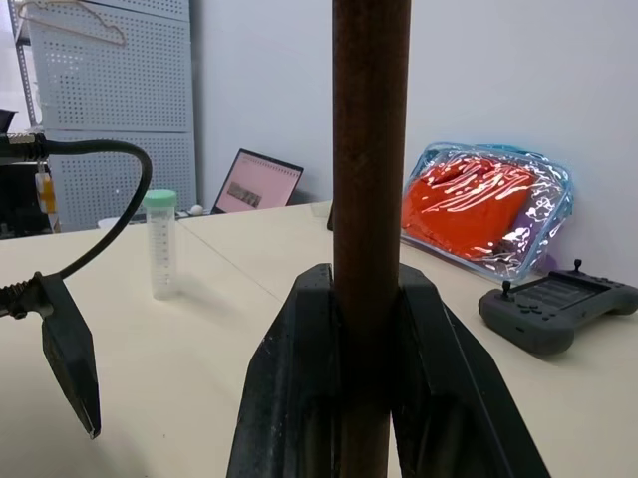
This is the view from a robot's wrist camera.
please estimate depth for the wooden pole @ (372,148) roughly 7 cm
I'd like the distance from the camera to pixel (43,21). roughly 118 cm
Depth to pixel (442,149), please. roughly 72 cm
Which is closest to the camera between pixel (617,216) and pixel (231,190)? pixel (617,216)
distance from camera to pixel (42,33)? roughly 119 cm
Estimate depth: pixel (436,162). roughly 73 cm
